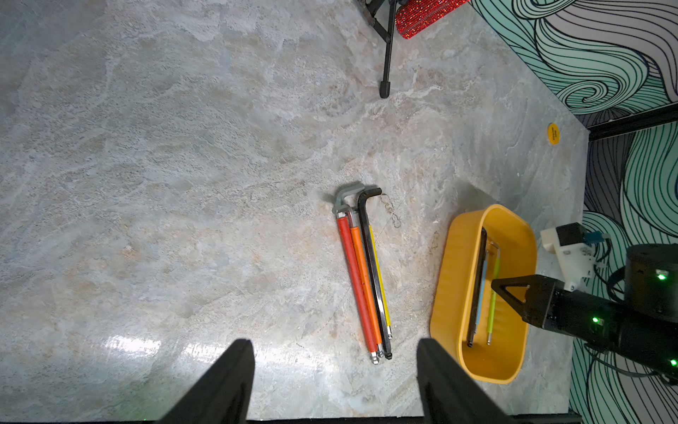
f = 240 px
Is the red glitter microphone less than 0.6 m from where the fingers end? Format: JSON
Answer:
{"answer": true}
